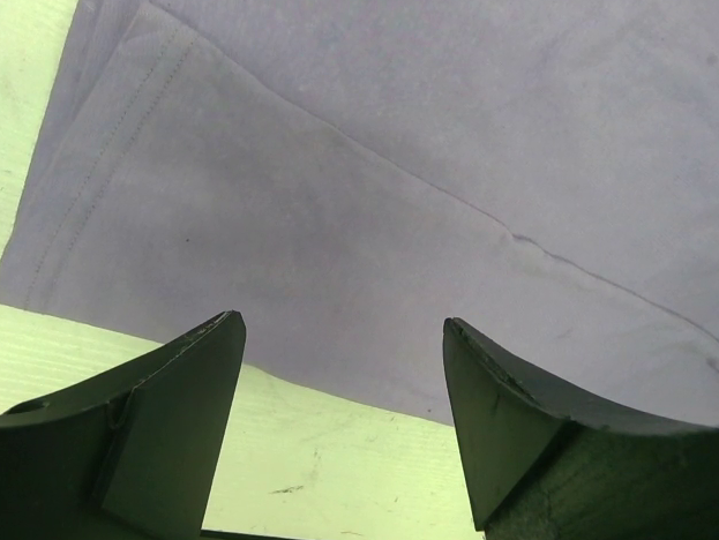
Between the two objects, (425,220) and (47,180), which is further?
(425,220)

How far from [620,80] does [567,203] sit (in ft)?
0.210

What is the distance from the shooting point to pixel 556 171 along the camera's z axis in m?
0.233

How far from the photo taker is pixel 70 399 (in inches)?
3.08

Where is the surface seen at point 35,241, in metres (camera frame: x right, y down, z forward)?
(-0.131, -0.011, 0.181)

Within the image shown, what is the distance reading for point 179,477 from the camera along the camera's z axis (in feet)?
0.325

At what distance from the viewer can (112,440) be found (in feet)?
0.239

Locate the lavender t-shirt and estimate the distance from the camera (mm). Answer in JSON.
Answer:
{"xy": [394, 165], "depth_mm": 209}

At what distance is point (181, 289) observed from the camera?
0.666 feet

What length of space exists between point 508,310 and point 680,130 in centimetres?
13.3

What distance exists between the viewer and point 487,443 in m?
0.098

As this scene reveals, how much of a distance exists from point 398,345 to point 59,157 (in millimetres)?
176

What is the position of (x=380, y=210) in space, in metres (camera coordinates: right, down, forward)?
(0.010, -0.028, 0.215)

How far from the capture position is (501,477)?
0.291 feet

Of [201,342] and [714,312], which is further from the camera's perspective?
[714,312]

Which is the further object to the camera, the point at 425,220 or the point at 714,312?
the point at 714,312

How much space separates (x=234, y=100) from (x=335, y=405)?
0.529 feet

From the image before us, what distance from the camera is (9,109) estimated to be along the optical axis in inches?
6.43
